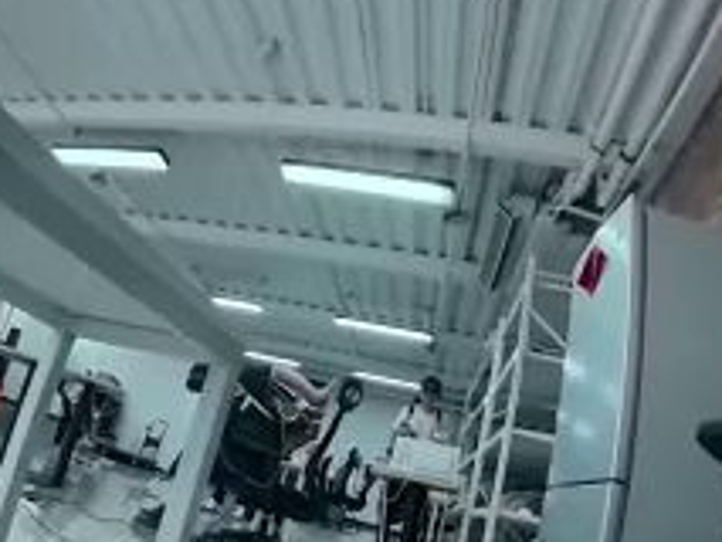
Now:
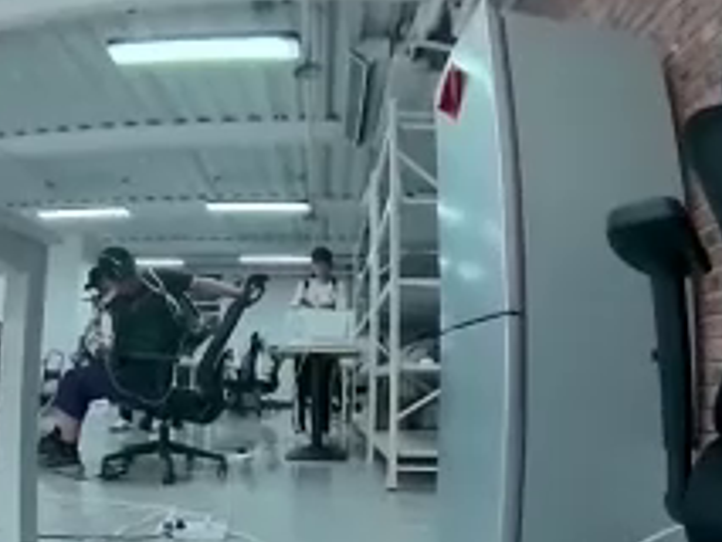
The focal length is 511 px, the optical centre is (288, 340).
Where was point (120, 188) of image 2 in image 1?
[258, 285]
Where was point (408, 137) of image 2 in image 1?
[542, 295]
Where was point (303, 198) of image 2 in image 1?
[427, 329]
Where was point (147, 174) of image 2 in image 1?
[286, 278]
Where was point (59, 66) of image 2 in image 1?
[233, 170]
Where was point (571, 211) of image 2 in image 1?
[681, 399]
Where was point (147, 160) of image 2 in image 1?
[289, 266]
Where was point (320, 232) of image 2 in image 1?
[436, 363]
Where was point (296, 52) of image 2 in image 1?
[448, 199]
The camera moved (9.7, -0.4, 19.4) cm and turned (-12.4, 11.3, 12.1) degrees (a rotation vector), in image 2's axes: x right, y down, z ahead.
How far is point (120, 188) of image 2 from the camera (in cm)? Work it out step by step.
Match in image 1: (258, 285)
Lens distortion: too large to triangulate
Depth ≈ 470.7 cm
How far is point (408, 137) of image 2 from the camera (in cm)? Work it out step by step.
Match in image 1: (542, 295)
Lens distortion: too large to triangulate
Depth ≈ 255.5 cm
